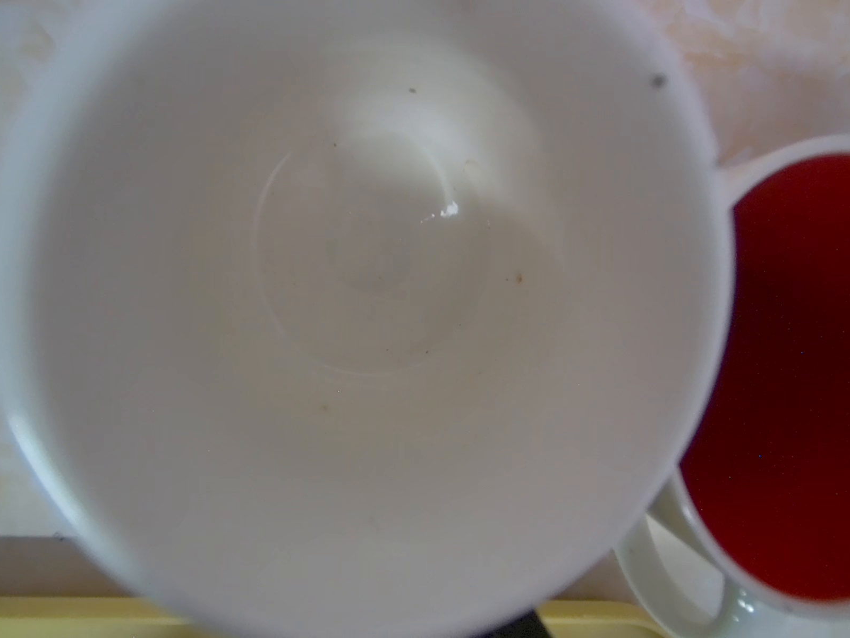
Would you need to slide right to line up with the red-lined mug at (x=827, y=376)?
yes
The red-lined mug at (x=827, y=376): how far in front of the fingers, along the direction the hand points in mm? Roughly is fine.
roughly 18 mm
how much up/down does the arm need to go, in the gripper frame, to face the red-lined mug at (x=827, y=376) straight on
(in mm) Roughly is fine.
28 mm up
